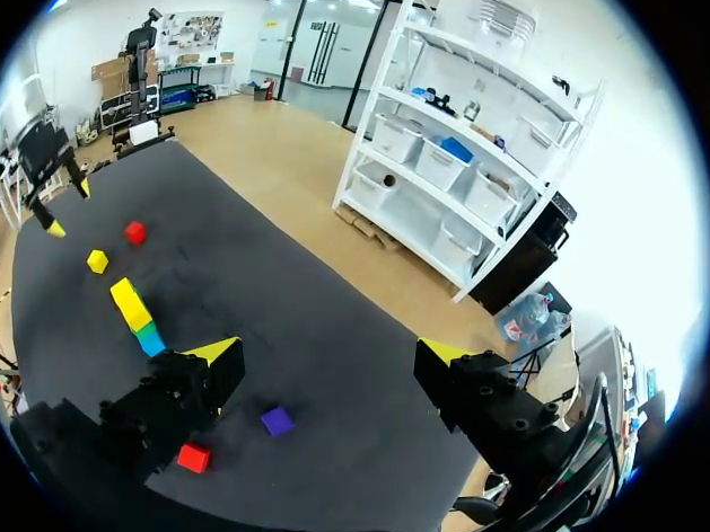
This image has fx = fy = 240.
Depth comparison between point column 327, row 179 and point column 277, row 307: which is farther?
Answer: Of point column 327, row 179 and point column 277, row 307, the one farther from the camera is point column 327, row 179.
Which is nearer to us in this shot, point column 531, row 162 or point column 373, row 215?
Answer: In this photo, of point column 531, row 162 and point column 373, row 215, the one closer to the camera is point column 531, row 162.
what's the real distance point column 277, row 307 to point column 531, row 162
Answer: The segment joining point column 277, row 307 and point column 531, row 162 has a length of 4.1 ft.
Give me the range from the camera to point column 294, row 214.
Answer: Point column 294, row 214 lies at roughly 5.2 ft from the camera.
